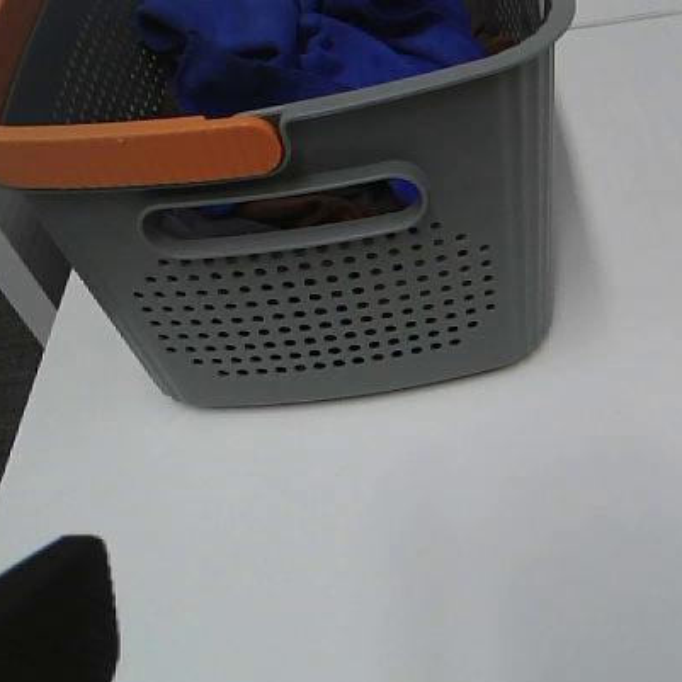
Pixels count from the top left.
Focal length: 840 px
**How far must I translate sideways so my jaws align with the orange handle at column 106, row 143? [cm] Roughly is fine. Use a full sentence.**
The lateral shift required before the jaws line up with the orange handle at column 106, row 143 is 12 centimetres left.

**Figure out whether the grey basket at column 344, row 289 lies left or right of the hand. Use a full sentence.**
In the photo, the grey basket at column 344, row 289 is found to the left of the gripper.

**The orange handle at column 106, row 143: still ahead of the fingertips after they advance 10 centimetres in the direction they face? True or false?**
True.

